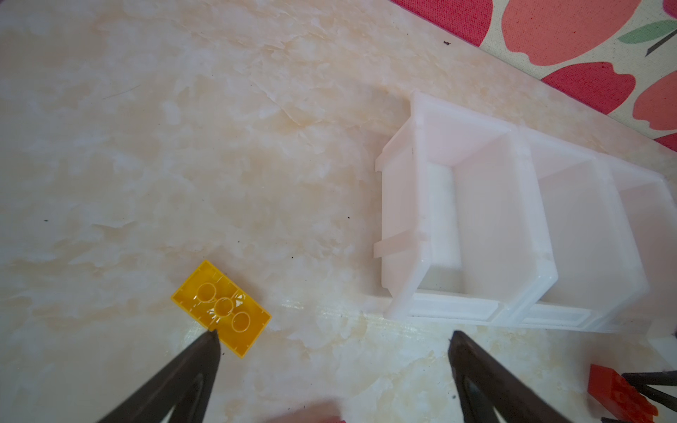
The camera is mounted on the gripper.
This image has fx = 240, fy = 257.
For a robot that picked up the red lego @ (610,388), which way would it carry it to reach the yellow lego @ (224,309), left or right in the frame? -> left
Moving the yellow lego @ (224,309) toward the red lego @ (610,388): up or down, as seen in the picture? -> down
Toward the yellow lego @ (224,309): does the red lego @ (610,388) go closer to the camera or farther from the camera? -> closer
